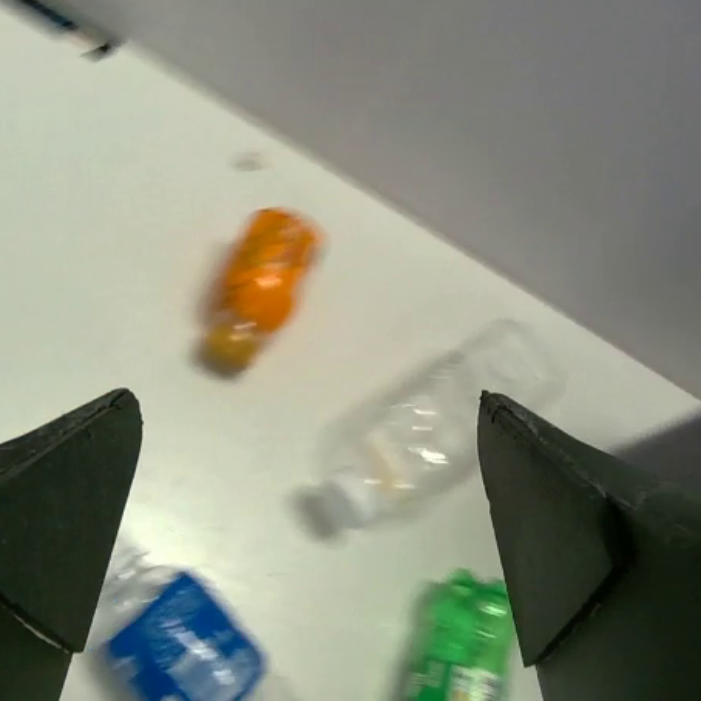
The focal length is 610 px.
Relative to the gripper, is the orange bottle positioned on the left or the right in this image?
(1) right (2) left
2
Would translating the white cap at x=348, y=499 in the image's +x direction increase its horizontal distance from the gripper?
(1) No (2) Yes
2
